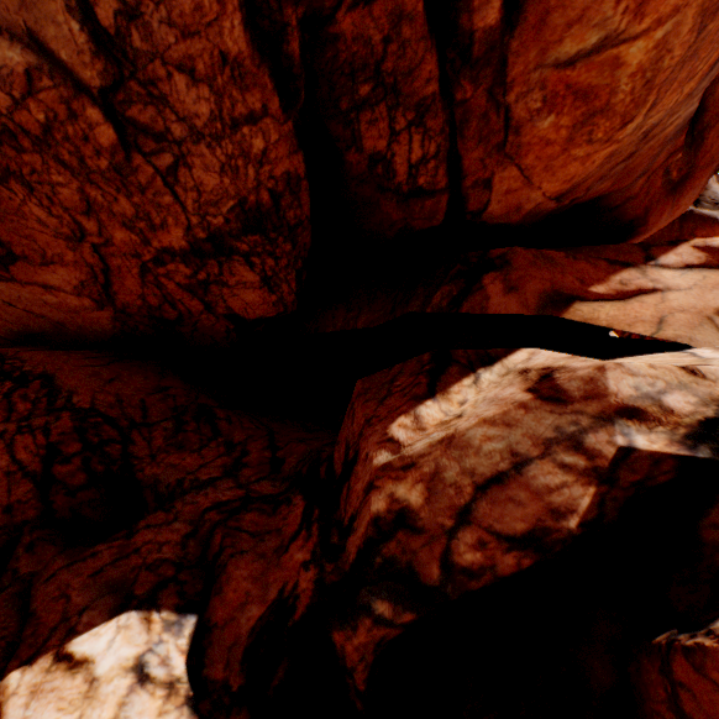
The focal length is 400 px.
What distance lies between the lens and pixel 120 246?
719cm

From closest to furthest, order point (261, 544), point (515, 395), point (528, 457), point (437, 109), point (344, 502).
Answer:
1. point (528, 457)
2. point (515, 395)
3. point (344, 502)
4. point (261, 544)
5. point (437, 109)

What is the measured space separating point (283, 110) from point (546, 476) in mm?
5577

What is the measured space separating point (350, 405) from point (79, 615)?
408cm

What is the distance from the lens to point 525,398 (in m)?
4.04

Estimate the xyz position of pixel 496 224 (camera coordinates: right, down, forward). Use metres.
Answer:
(2.53, -2.49, 7.29)

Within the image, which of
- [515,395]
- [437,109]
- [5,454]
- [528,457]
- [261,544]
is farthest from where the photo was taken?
[5,454]

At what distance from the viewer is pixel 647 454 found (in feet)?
10.6

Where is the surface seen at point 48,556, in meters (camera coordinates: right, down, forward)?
(-4.22, 2.69, 5.43)

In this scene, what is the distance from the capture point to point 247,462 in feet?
21.6

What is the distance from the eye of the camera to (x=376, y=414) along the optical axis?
16.6 feet

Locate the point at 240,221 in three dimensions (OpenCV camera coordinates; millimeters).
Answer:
(-2010, -2321, 6730)

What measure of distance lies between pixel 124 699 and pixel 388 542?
121 inches

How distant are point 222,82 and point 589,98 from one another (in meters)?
5.02

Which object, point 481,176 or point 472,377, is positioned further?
point 481,176

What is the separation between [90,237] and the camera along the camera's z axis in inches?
276

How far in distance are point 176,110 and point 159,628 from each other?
6694mm

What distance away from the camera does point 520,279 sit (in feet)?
20.8

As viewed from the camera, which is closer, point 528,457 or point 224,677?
point 528,457

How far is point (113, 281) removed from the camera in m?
7.87

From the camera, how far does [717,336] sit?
16.9 feet

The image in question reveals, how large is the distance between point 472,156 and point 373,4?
2.47 meters

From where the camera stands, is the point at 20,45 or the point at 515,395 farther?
the point at 20,45
